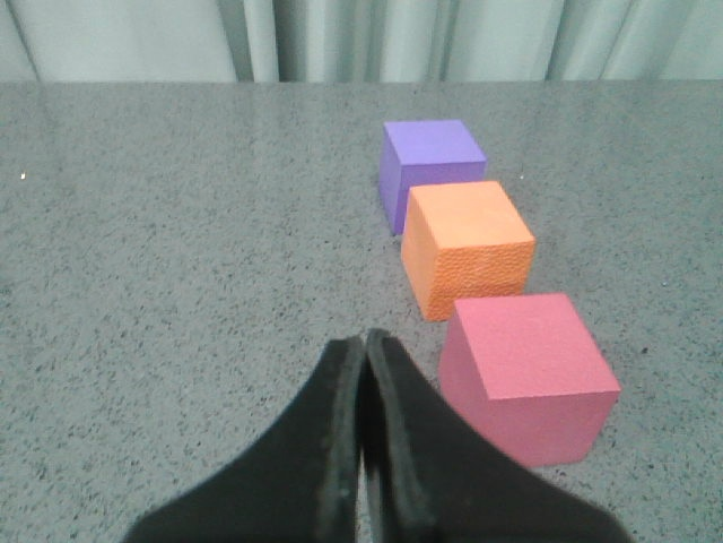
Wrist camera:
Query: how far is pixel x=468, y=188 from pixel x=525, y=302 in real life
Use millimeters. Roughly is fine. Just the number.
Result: 101
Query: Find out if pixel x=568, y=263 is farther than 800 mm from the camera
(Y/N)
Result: N
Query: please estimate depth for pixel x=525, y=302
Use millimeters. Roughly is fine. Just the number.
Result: 276
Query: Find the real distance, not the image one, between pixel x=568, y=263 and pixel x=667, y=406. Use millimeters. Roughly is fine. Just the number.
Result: 118
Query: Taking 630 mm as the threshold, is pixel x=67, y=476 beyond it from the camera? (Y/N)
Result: N
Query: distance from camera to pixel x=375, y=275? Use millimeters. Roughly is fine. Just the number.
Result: 374
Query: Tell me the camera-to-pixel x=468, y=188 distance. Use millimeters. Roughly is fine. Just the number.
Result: 353
